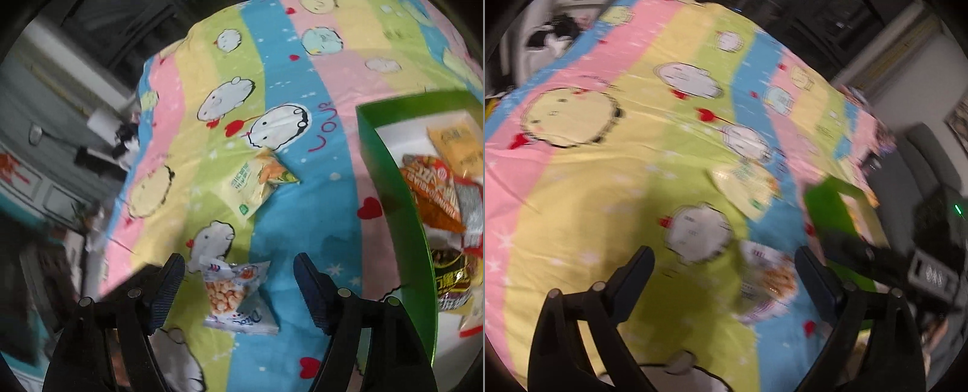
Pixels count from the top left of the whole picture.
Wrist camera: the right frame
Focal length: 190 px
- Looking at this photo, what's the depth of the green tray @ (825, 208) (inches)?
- 10.9 inches
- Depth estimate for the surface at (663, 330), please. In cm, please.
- 11.5 centimeters
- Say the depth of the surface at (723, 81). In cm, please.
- 43.9 centimeters
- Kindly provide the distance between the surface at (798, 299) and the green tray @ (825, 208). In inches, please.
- 6.2 inches
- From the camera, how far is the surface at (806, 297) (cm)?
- 20.4 centimeters
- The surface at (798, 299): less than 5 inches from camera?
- no
